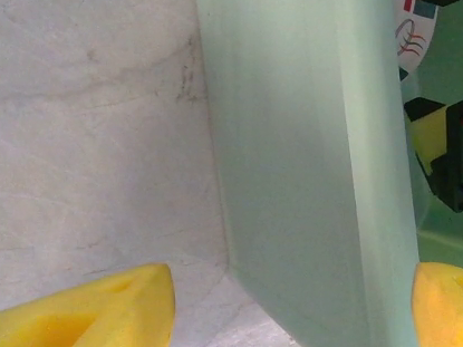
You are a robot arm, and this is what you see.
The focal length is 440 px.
side offset from the fingertips to the bin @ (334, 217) ... Right by 0.6 inches
the bin ahead of fingertips along the gripper's pointing direction ... 2.2 inches
